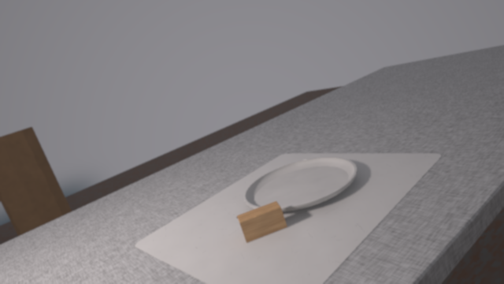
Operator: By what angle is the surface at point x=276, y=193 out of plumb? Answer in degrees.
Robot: 90
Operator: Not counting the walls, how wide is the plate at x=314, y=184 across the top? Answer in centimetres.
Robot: 18.8
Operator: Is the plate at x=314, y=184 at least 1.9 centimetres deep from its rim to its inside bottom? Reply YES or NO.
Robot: NO.
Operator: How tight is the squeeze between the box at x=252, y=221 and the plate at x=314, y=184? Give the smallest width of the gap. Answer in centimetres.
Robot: 0.8
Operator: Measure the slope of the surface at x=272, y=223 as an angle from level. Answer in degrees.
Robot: 90
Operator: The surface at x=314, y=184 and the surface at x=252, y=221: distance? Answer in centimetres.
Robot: 15.9
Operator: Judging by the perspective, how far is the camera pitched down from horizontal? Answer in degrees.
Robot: 13
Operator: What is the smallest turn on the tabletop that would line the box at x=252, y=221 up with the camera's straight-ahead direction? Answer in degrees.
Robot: 83
